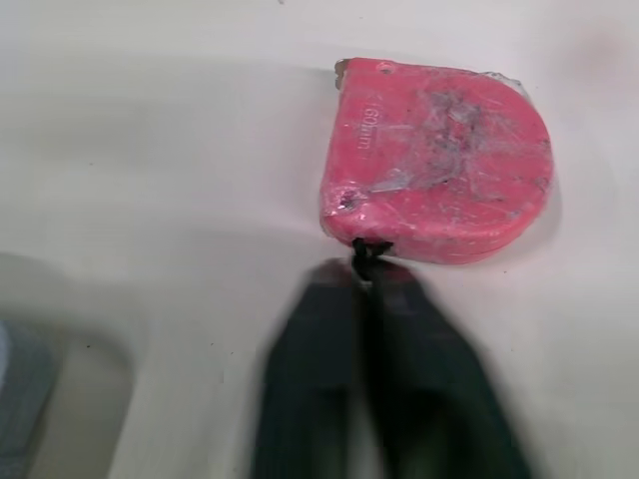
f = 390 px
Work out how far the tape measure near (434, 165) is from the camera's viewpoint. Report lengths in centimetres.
9.2 cm
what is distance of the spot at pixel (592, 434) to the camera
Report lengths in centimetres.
8.1 cm
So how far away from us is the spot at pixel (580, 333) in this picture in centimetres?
9.2 cm
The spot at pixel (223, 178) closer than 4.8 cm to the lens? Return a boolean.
false
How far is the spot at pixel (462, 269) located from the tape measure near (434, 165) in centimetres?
2.8 cm
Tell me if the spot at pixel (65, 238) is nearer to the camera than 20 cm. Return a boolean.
true
